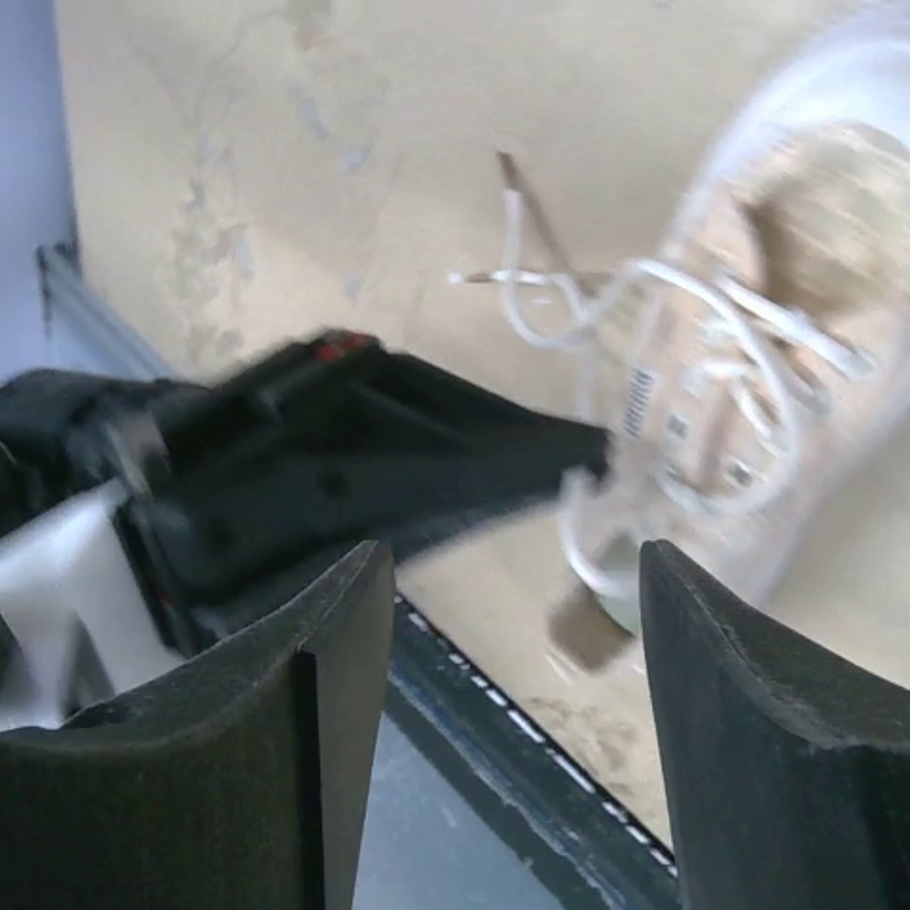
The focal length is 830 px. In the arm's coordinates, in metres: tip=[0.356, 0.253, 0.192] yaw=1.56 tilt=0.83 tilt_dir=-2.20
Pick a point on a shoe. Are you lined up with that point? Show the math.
Shoe: at (884, 200)
Going straight down, the gripper lands at: (811, 375)
Error right in the picture ≈ 0.009 m
Error up in the picture ≈ 0.048 m
Picture right, in the arm's axes = (cos(yaw), sin(yaw)) = (cos(1.56), sin(1.56)) = (0.011, 1.000)
Picture up, in the arm's axes = (-sin(yaw), cos(yaw)) = (-1.000, 0.011)
Move = error right · picture right + error up · picture up = 0.009 · (0.011, 1.000) + 0.048 · (-1.000, 0.011) = (-0.048, 0.010) m
Goal = tip + move = (0.356, 0.253) + (-0.048, 0.010) = (0.308, 0.263) m
Length of the move = √((-0.048)² + 0.010²) = 0.049 m
Lined up (within 0.02 m)? 0.049 ≥ 0.02, so no
